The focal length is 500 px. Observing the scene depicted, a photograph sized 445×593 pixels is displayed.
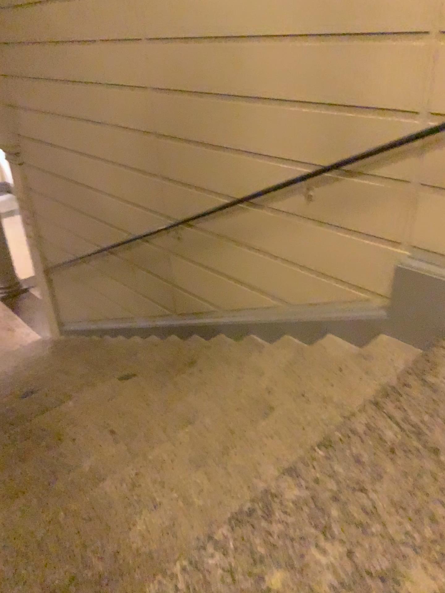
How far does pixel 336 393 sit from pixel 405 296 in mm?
617

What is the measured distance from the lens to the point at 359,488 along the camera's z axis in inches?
62.1

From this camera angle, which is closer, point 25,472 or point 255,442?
point 255,442

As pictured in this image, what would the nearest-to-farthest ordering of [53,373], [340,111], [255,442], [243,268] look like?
[255,442] → [340,111] → [243,268] → [53,373]

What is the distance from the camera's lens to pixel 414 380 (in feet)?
6.68

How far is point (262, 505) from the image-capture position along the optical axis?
5.06ft

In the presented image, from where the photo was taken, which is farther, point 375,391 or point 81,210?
point 81,210

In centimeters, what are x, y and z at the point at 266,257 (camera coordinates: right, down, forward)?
(29, -21, 315)

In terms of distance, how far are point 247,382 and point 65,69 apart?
311 cm

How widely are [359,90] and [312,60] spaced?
298mm

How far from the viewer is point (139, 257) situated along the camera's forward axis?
14.4 feet

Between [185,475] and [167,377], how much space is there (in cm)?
134

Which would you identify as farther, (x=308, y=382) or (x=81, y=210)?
(x=81, y=210)

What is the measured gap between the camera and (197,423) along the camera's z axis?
233cm

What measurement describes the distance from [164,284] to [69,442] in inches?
71.3

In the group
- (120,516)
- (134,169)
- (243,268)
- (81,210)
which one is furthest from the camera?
(81,210)

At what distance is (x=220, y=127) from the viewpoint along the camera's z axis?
120 inches

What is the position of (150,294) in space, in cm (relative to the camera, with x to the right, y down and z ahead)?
(-64, 4, 447)

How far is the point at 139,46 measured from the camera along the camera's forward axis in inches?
132

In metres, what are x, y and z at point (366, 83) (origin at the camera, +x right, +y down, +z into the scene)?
(0.65, -0.93, 2.23)

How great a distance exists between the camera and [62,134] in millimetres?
4531

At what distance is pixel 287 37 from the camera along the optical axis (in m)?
2.45

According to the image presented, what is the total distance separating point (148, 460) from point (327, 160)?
5.55 ft
